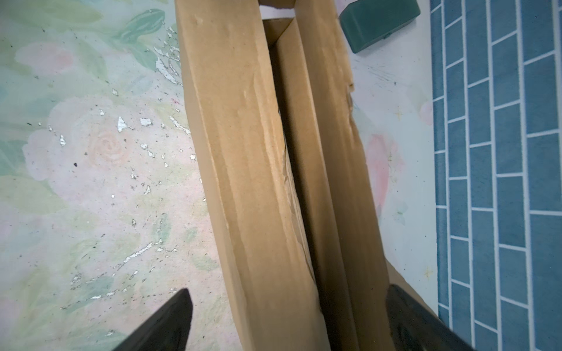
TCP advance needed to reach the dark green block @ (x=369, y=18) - 38.3 centimeters.
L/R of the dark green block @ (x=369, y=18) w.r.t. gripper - Right.
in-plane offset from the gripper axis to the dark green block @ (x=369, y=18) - 15.7 centimeters right, 17.5 centimeters up.
